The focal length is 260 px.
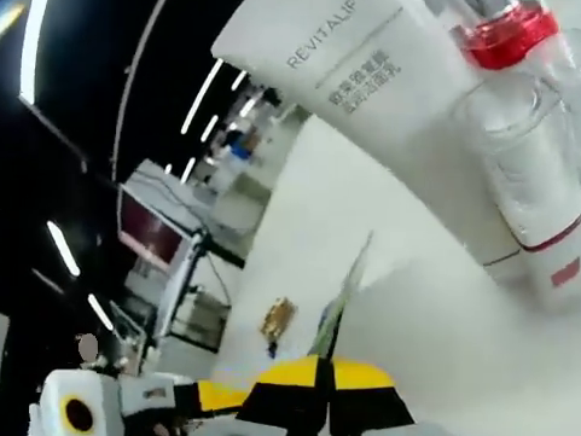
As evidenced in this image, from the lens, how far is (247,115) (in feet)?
14.339

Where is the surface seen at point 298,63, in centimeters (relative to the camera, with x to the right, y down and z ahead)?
(0.1, -4.7, 6.7)

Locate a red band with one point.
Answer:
[500, 35]

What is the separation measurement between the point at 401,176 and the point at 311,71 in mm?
49

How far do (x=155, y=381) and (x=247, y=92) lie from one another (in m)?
4.870

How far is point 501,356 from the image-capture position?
87 millimetres

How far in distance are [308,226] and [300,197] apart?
0.438 feet

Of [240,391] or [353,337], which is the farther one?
[353,337]

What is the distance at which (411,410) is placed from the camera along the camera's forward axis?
0.374 ft

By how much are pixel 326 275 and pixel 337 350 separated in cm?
9.9

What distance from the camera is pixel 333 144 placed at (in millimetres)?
549

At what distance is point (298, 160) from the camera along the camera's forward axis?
0.736 metres

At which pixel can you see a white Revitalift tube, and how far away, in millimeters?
(365, 71), 63 millimeters

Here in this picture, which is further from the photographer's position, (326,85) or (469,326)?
(469,326)

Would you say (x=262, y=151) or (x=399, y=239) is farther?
(x=262, y=151)

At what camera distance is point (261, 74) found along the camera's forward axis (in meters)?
0.074

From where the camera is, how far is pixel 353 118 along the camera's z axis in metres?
0.074

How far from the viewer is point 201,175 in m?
4.642

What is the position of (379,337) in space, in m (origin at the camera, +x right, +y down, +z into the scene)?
(0.068, 0.093, 0.174)

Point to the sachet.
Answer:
[343,296]
